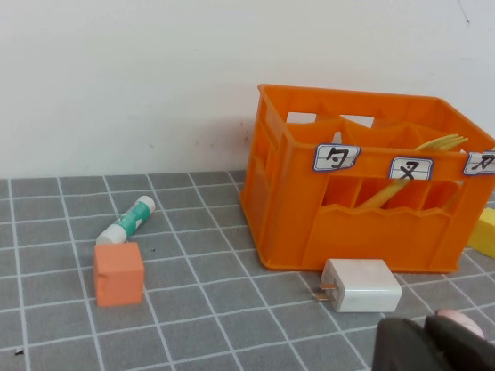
estimated 3D distance, the crate near (302, 196) to the white charger near (357, 285) (cm): 8.9
measured depth of the crate (cm): 46.6
the white charger measured width (cm): 6.6
